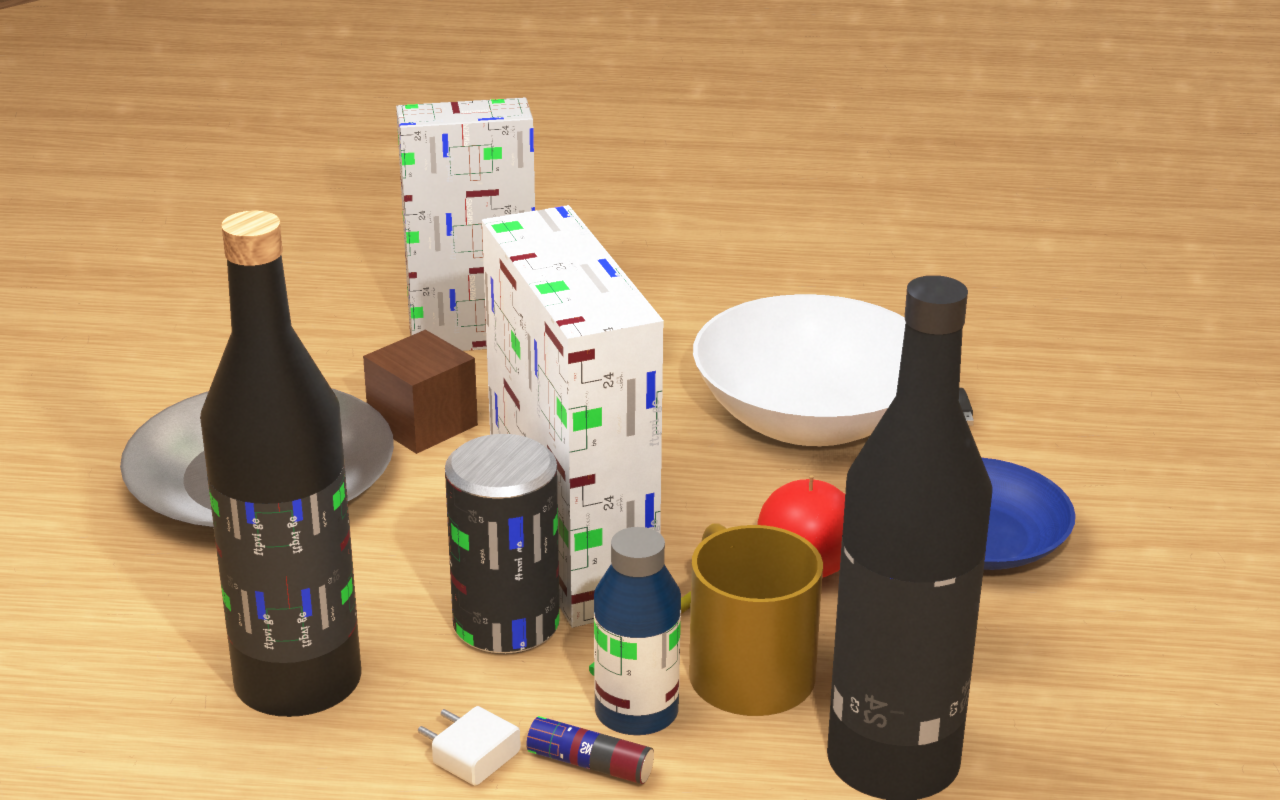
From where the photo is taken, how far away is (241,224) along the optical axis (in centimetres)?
105.7

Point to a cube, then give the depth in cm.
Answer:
(422,389), 140.4 cm

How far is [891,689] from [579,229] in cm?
36.0

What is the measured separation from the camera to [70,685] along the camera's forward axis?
1.206m

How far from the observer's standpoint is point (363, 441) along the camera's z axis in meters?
1.412

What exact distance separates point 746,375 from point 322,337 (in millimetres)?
333

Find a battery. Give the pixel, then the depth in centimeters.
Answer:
[590, 750], 113.3 centimeters

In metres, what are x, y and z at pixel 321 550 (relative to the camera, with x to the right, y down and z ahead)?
(-0.178, 0.084, 1.134)

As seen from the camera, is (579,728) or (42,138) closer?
(579,728)

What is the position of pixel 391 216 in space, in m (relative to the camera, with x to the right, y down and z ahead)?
(-0.214, -0.158, 1.746)

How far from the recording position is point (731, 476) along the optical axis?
140.3 cm

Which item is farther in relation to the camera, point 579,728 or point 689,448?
point 689,448

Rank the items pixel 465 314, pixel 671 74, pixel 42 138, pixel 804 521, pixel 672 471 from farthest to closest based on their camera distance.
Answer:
pixel 671 74 > pixel 42 138 > pixel 465 314 > pixel 672 471 > pixel 804 521

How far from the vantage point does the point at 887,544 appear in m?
1.041

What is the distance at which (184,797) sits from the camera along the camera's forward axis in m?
1.124

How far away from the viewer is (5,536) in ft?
4.382

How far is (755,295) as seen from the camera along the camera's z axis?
1628mm

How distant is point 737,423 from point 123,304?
0.510 metres

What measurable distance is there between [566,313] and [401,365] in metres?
0.278
